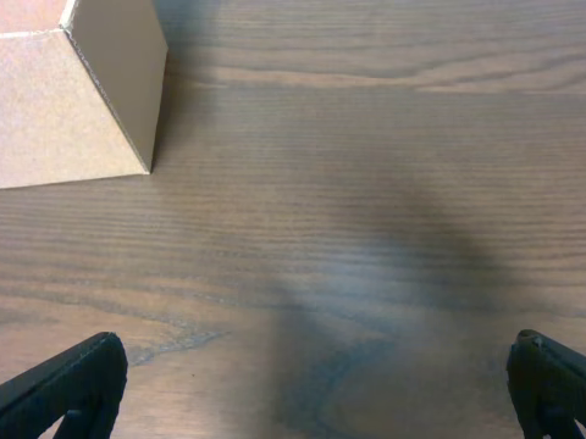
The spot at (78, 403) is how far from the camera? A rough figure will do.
83 mm
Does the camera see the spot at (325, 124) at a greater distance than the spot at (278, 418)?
yes
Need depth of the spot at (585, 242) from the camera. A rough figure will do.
207 mm
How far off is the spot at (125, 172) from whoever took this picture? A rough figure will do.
250 mm
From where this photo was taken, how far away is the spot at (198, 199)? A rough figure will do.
240 mm
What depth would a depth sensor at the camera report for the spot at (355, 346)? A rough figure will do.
187 mm
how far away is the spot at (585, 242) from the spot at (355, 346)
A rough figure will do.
140 mm
